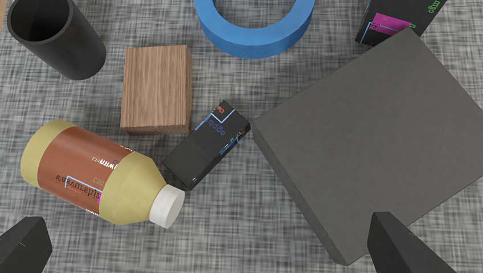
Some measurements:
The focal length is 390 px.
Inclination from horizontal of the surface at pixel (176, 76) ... 0 degrees
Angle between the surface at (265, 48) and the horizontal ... 90 degrees
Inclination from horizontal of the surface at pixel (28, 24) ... 89 degrees
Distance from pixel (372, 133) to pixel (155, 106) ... 17cm
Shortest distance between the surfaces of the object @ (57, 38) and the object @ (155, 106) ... 3cm
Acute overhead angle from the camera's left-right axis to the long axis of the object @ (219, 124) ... 46 degrees
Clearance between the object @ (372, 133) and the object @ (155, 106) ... 5cm
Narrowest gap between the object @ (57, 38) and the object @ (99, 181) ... 5cm
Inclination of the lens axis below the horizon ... 74 degrees
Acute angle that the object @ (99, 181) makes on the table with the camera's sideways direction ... 24 degrees
